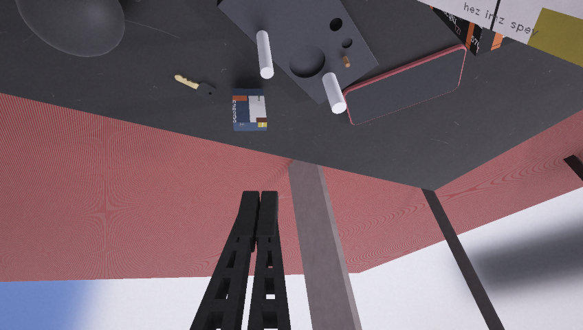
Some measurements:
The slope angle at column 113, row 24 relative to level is 66 degrees.
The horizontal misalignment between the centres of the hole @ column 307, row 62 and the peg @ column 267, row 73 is 0.060 m.
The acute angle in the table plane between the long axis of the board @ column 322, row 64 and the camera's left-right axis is 51 degrees.
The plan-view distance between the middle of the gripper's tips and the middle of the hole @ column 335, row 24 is 0.094 m.
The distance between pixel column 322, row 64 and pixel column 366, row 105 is 0.104 m.
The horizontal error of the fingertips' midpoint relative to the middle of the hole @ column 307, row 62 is 0.094 m.
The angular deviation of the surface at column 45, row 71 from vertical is 90 degrees.
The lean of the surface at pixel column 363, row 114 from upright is 90 degrees.
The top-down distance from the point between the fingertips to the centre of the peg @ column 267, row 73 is 0.039 m.
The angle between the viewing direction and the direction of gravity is 56 degrees.
